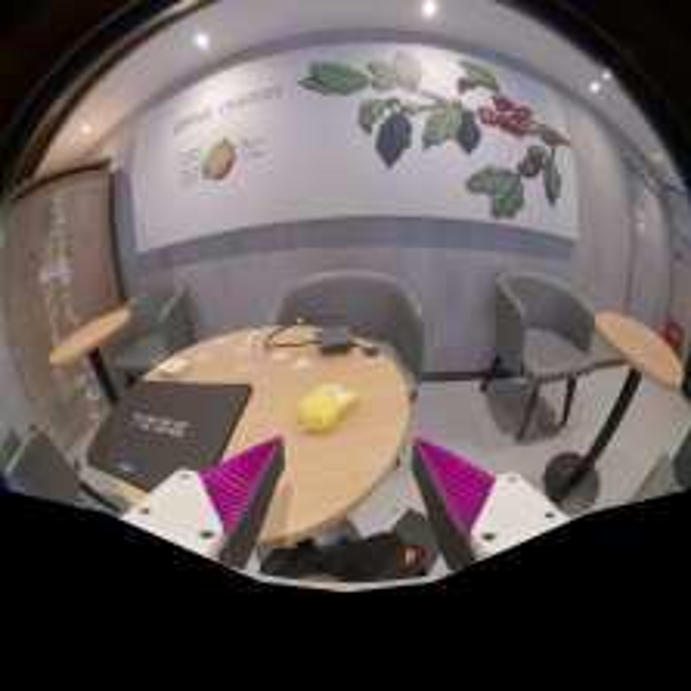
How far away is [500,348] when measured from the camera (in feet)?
4.17

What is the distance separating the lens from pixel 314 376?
46.9 centimetres

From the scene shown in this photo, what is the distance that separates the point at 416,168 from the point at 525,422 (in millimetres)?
1411

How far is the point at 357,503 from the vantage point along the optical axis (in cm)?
25.5

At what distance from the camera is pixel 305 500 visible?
0.25 metres

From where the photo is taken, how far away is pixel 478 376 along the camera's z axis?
170.8 cm

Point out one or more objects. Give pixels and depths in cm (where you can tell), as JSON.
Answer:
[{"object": "dark cable", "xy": [295, 342]}, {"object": "plant mural", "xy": [435, 119]}, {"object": "round wooden table", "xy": [373, 460], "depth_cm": 30.0}]

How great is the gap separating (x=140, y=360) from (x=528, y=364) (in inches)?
82.00

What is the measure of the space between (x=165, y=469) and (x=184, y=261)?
1.64 metres

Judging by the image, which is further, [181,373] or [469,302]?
[469,302]

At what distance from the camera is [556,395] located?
140.2 centimetres

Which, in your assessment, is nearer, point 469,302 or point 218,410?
point 218,410

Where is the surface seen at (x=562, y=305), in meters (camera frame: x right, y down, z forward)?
(1.281, -0.239, 1.200)

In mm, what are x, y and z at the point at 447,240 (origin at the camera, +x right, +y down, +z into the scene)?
(554, -573, 1323)

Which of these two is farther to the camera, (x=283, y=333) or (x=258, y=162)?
(x=258, y=162)

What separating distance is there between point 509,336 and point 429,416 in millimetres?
633

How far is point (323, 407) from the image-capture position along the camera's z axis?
1.141ft

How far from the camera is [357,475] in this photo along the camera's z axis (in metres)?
0.28
